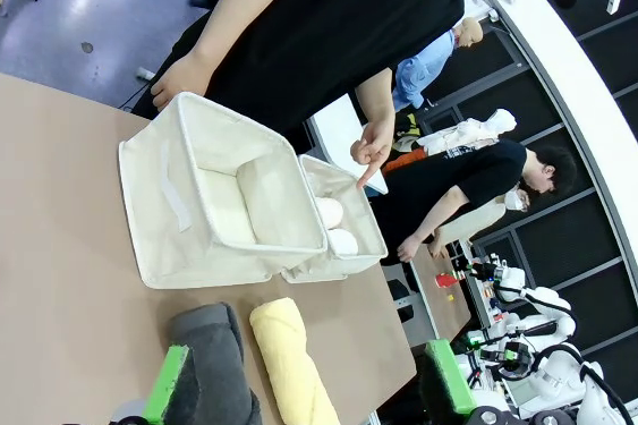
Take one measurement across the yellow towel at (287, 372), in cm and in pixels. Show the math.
Physical size ≈ 7.0 cm
Opposite edges: (270, 379), (313, 363)
Size in pixels = √((313 - 270)² + (379 - 363)²) = 46 px
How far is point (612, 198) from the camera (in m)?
3.611
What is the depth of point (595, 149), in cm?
376.8
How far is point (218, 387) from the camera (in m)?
0.435
